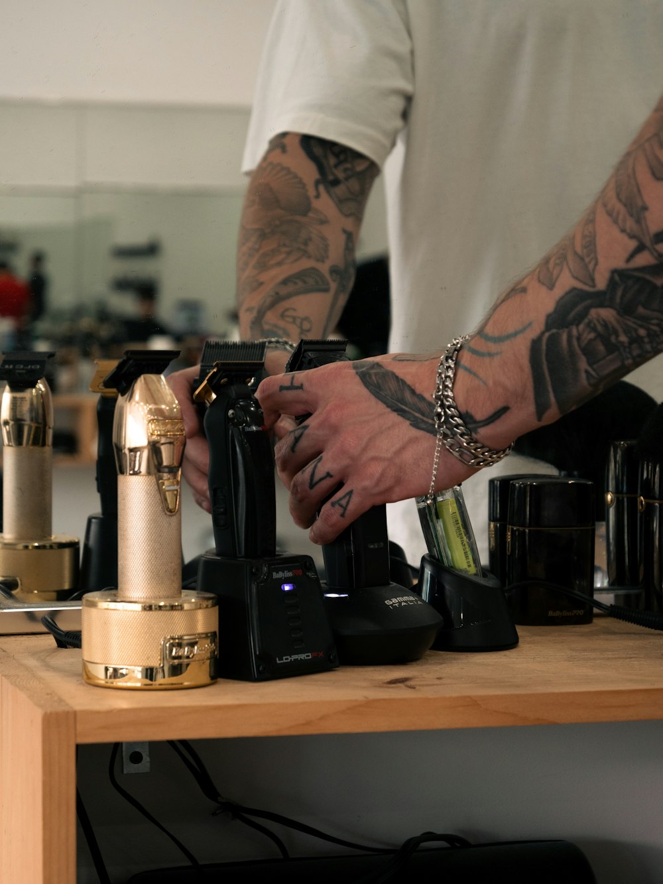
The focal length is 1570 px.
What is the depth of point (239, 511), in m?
0.971
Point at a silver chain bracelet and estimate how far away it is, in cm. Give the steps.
Location: (455, 421)
Edge pixels: (447, 347), (467, 465)
Apparent size = √((467 - 447)² + (465 - 347)²) = 120 px
Real size ≈ 7.9 cm
Distance = focal length × real size / apparent size = 1570 × 7.9 / 120 = 103.4 cm
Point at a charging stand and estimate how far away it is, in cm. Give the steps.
Location: (467, 609)
Edge pixels: (421, 564), (508, 649)
Apparent size = √((508 - 421)² + (649 - 564)²) = 122 px
Real size ≈ 8.3 cm
Distance = focal length × real size / apparent size = 1570 × 8.3 / 122 = 106.8 cm
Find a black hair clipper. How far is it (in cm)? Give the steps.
Location: (246, 535)
Edge pixels: (217, 344), (278, 676)
Apparent size = √((278 - 217)² + (676 - 344)²) = 338 px
Real size ≈ 20.8 cm
Distance = focal length × real size / apparent size = 1570 × 20.8 / 338 = 96.6 cm
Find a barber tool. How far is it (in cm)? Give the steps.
Location: (148, 549)
Edge pixels: (145, 353), (150, 687)
Apparent size = √((150 - 145)² + (687 - 353)²) = 334 px
Real size ≈ 19.8 cm
Distance = focal length × real size / apparent size = 1570 × 19.8 / 334 = 93.1 cm
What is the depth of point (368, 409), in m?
1.051
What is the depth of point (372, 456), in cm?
104.3
